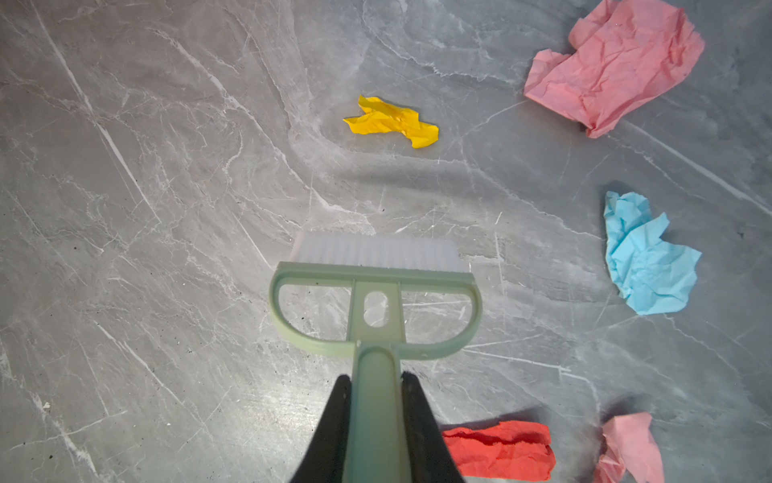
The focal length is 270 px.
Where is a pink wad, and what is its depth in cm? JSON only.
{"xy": [639, 46], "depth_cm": 20.6}
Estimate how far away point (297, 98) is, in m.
0.270
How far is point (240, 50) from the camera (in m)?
0.283
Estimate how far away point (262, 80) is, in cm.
27.7
